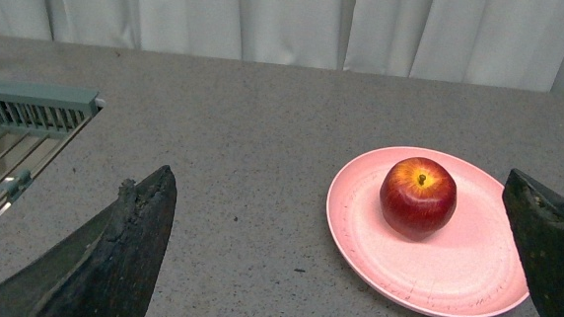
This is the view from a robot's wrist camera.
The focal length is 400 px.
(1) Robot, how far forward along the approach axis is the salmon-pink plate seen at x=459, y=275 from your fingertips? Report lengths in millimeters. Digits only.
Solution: 179
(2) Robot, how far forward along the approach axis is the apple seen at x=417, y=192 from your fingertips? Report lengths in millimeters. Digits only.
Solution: 222
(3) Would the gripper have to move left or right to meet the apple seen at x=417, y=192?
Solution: right
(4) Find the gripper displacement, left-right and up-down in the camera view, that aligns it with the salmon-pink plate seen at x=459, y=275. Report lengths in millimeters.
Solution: right 152, down 276
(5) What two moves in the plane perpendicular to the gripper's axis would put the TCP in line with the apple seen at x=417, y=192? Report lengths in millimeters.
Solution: right 109, down 204
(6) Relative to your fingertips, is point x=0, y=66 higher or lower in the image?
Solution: higher
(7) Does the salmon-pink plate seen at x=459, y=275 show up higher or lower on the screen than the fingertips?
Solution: lower
